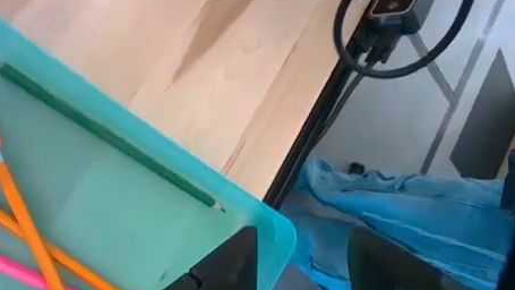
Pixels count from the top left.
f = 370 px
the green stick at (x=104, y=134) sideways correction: 0.12 m to the left.
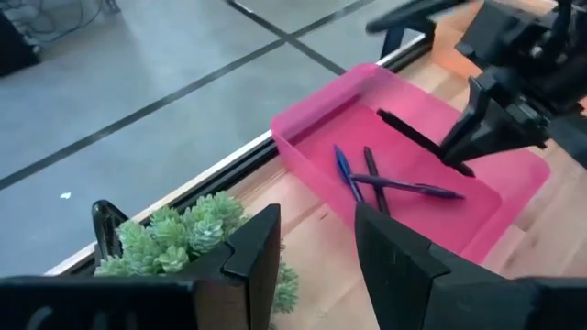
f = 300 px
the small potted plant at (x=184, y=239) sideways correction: 0.09 m to the left.
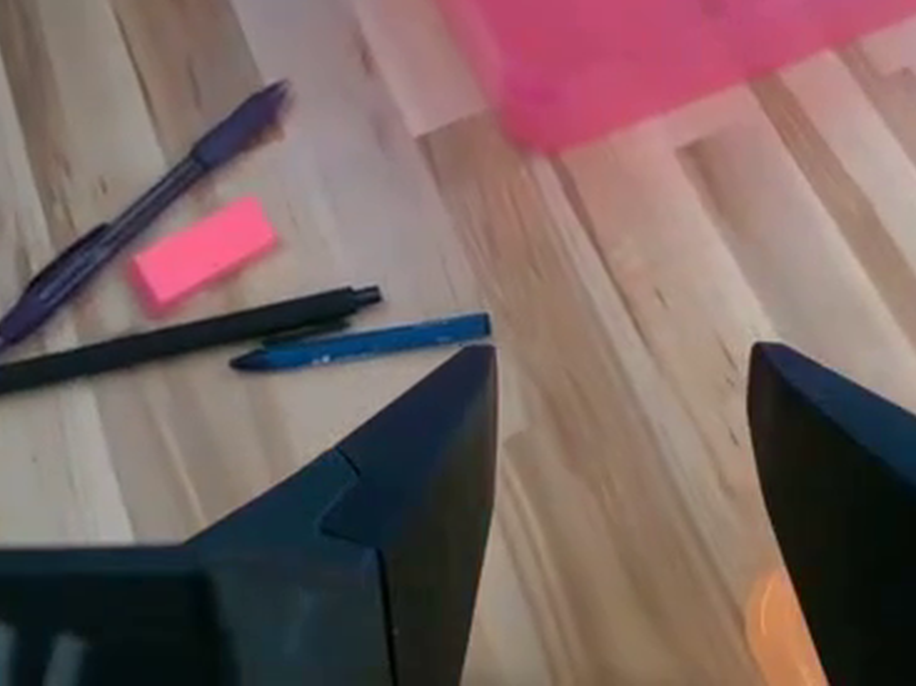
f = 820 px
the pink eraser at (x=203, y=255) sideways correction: 0.13 m to the left.
